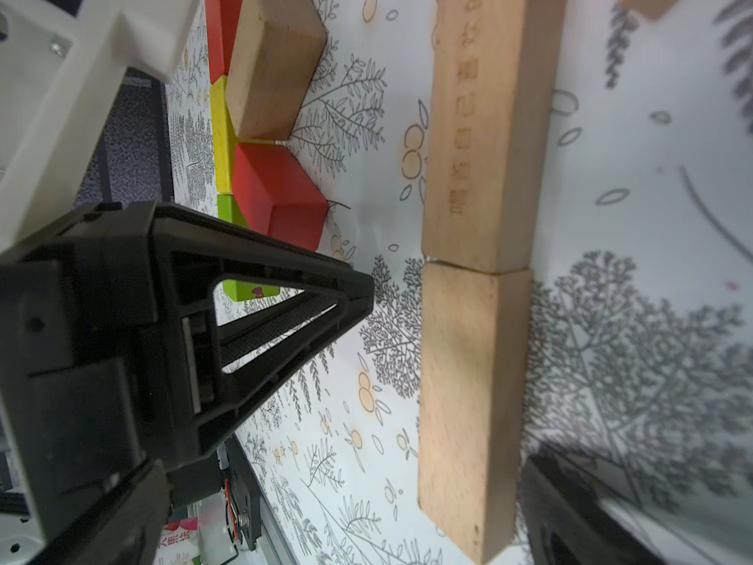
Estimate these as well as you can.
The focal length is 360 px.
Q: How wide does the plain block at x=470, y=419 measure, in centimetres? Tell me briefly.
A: For the plain block at x=470, y=419, the width is 3 cm.
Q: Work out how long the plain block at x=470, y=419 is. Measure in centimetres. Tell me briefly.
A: The real-world length of the plain block at x=470, y=419 comes to approximately 7 cm.
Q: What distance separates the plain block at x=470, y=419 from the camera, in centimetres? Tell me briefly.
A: The plain block at x=470, y=419 appears at a camera distance of 9 cm.
